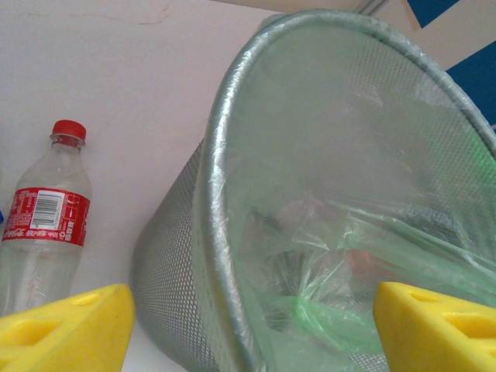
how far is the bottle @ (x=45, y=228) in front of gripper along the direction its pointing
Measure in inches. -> Close to 5.5 inches.
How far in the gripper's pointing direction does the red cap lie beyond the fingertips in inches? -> Roughly 8.9 inches ahead of the tips.
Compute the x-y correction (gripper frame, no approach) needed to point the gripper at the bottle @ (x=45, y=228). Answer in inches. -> Go 6.8 inches to the left and 2.7 inches down.
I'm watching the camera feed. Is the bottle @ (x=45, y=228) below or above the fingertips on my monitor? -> In the photo, the bottle @ (x=45, y=228) is above the fingertips.
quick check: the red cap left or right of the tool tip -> Hmm, left.
